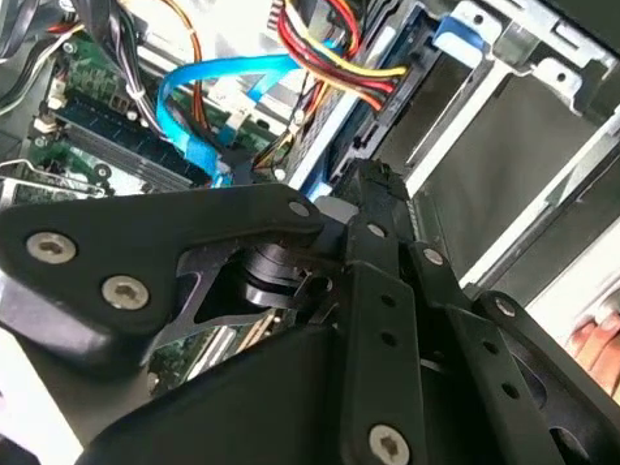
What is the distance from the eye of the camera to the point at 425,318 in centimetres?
10.8

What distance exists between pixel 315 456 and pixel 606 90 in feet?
0.506

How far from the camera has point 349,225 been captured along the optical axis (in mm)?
121

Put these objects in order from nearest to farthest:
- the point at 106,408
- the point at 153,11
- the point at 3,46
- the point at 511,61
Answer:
the point at 106,408 → the point at 511,61 → the point at 3,46 → the point at 153,11

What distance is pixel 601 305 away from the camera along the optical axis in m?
0.420

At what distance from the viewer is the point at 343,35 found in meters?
0.234

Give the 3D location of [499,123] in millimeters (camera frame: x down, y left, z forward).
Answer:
(-63, -110, 292)

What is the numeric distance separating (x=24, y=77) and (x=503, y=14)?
0.969 feet

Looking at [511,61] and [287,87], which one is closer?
[511,61]

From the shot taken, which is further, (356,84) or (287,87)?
(287,87)

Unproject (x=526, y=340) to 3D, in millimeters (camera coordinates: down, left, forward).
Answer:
(23, -46, 108)

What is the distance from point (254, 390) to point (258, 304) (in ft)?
0.127

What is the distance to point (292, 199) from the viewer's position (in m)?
0.115

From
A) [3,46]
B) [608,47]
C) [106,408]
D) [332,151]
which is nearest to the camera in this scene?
[106,408]

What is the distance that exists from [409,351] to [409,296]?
16mm

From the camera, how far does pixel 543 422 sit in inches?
3.13

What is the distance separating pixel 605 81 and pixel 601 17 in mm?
23

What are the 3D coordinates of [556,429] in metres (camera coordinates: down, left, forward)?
(0.039, -0.049, 0.100)

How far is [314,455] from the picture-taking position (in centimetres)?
6.5

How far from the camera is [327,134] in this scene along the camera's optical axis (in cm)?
20.0

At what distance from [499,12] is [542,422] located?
13.4cm

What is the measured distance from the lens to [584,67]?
0.166 m

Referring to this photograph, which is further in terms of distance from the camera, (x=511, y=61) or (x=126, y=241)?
(x=511, y=61)
